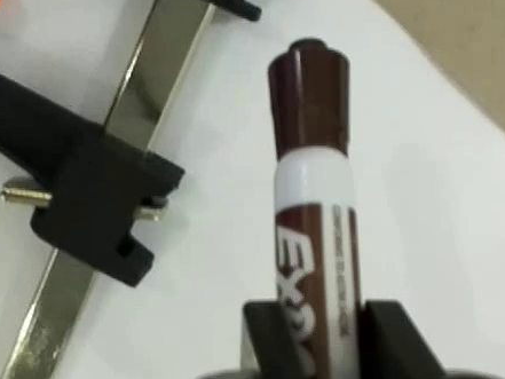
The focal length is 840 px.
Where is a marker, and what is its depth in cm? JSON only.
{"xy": [316, 260], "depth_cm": 16.3}
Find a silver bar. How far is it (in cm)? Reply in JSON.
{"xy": [179, 17], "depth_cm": 25.2}
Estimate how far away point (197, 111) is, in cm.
27.6
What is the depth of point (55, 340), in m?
0.303
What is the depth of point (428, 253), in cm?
28.3
